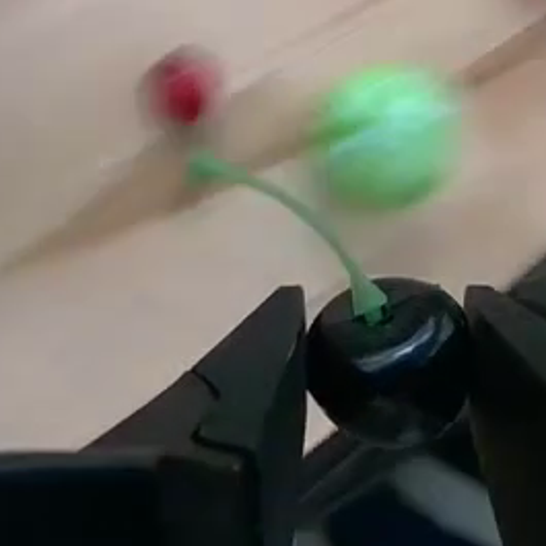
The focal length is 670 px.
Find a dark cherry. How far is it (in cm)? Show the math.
Location: (392, 365)
Edges: (389, 279), (389, 446)
Size in pixels = 446 - 279 = 167 px
Physical size ≈ 2.5 cm
Distance from the camera = focal length · physical size / size in pixels = 670 · 2.5 / 167 = 10.0 cm
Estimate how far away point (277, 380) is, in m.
0.071
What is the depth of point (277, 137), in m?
0.260
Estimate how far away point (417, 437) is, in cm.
9.7
